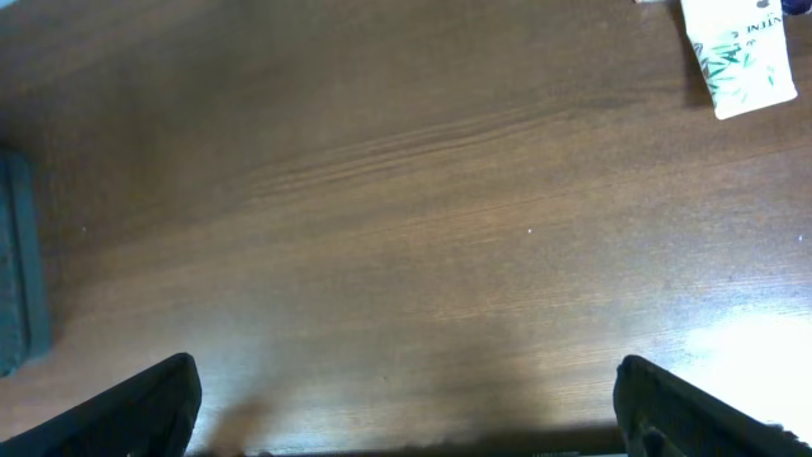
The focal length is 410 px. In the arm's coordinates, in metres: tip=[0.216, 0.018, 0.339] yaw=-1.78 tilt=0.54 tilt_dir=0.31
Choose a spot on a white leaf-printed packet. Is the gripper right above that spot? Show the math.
White leaf-printed packet: at (733, 27)
Where the gripper would land: (498, 272)
Gap right in the image ≈ 0.198 m
Gap up in the image ≈ 0.215 m
Image right, in the arm's axes = (cos(yaw), sin(yaw)) = (cos(-1.78), sin(-1.78)) = (-0.208, -0.978)
Image up, in the arm's axes = (-sin(yaw), cos(yaw)) = (0.978, -0.208)
Move = gap right · image right + gap up · image up = 0.198 · (-0.208, -0.978) + 0.215 · (0.978, -0.208) = (0.169, -0.238) m
Goal = tip + move = (0.216, 0.018) + (0.169, -0.238) = (0.385, -0.220) m
Distance to move = √(0.169² + (-0.238)²) = 0.292 m
Lined up (within 0.02 m)? 0.292 ≥ 0.02, so no
